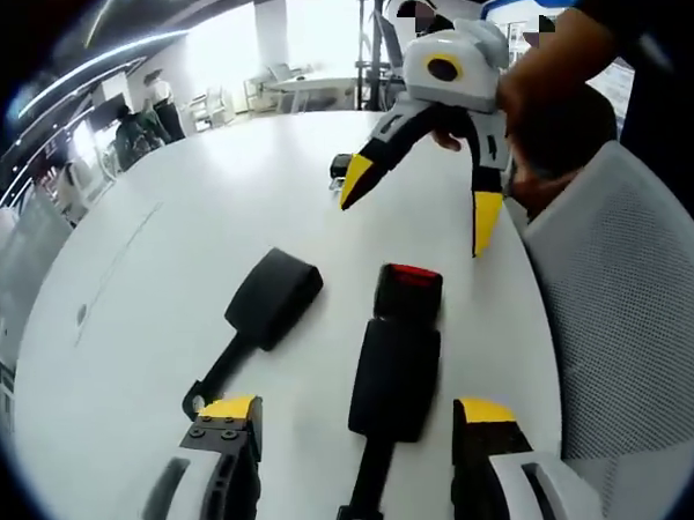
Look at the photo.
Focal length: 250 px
<question>Which is the far one, the spot at pixel (189, 415) or the spot at pixel (296, 135)?</question>
<answer>the spot at pixel (296, 135)</answer>
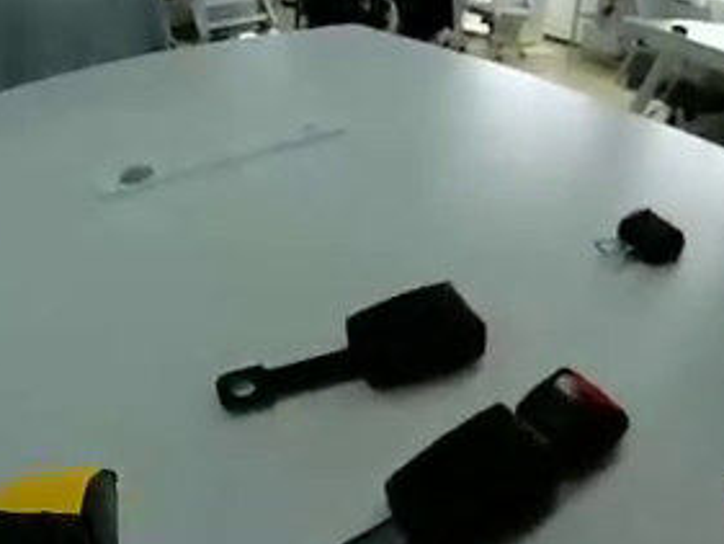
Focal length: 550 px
<question>Which is the far one, the spot at pixel (707, 416) or the spot at pixel (73, 501)?</question>
<answer>the spot at pixel (707, 416)</answer>
